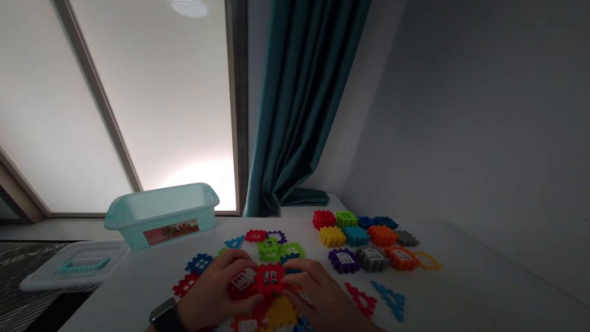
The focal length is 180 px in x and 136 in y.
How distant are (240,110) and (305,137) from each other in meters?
0.409

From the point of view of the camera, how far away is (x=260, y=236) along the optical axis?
1.506 feet

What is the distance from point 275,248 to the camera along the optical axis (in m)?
0.425

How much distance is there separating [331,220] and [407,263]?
18.7 centimetres

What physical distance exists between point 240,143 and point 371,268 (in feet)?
3.071

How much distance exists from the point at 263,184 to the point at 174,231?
2.137 ft

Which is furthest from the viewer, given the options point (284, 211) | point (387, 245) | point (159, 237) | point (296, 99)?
point (284, 211)

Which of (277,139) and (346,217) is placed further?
(277,139)

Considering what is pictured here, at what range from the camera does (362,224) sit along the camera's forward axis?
55.3 cm

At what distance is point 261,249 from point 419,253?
0.397m

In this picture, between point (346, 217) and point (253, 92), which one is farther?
point (253, 92)

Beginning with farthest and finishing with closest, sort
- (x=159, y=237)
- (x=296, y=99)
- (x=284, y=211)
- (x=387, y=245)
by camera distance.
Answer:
1. (x=284, y=211)
2. (x=296, y=99)
3. (x=387, y=245)
4. (x=159, y=237)

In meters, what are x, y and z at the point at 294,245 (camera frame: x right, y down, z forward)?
(-0.003, 0.271, 0.454)

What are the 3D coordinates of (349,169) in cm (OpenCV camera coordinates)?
(33.9, 3.5, 120.8)

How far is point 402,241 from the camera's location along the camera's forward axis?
515 mm

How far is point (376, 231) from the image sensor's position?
0.504 m

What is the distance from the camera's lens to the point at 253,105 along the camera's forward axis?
3.010ft

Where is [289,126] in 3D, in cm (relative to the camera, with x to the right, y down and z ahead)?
(-3.2, -26.0, 88.1)

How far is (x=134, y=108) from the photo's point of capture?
38.16 inches

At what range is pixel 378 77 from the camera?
970mm

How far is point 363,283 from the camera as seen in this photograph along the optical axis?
0.379 metres

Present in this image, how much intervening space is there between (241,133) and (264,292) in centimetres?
94.6
